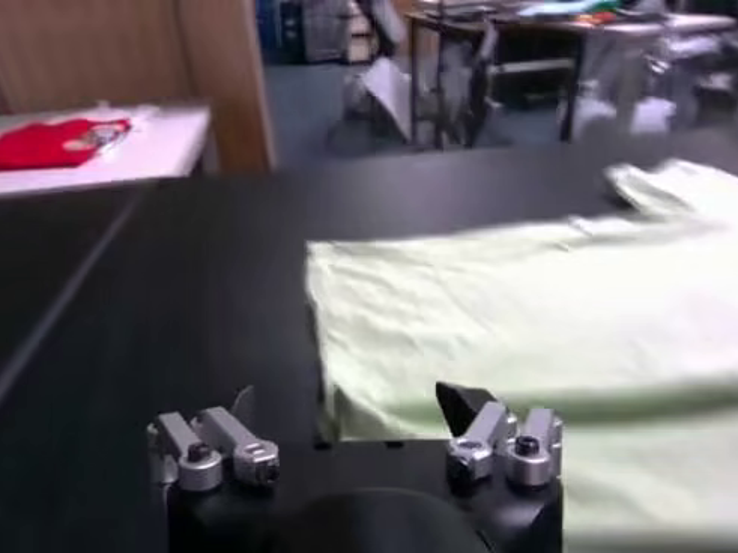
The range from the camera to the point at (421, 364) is 0.351 meters.
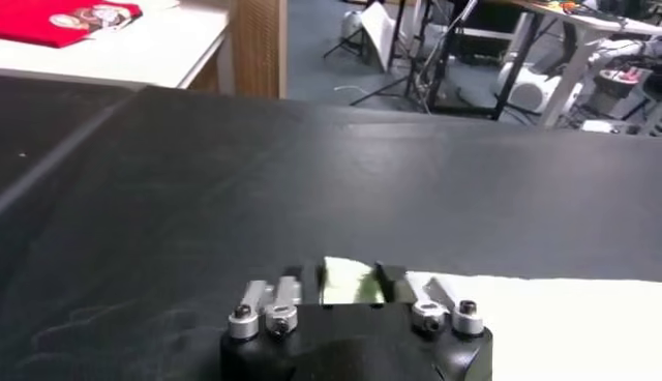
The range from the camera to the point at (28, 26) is 0.491 meters.
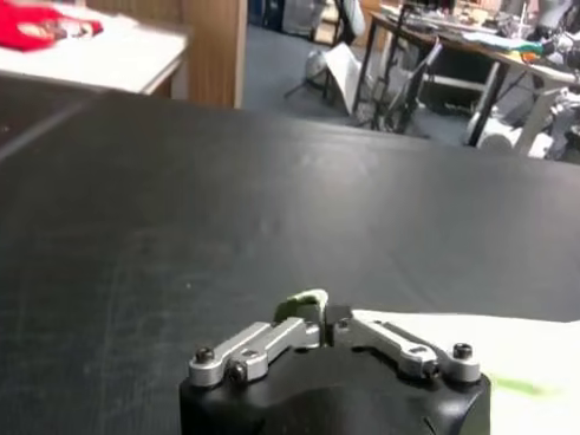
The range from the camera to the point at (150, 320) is 0.232 meters.
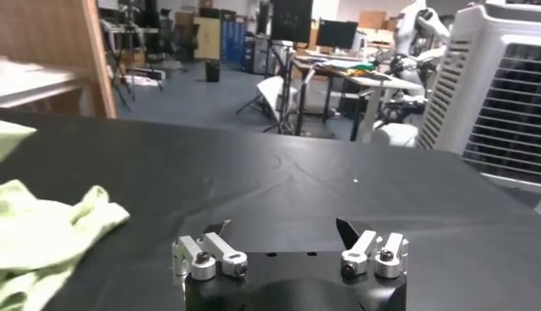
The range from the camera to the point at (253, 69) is 6.301 meters.
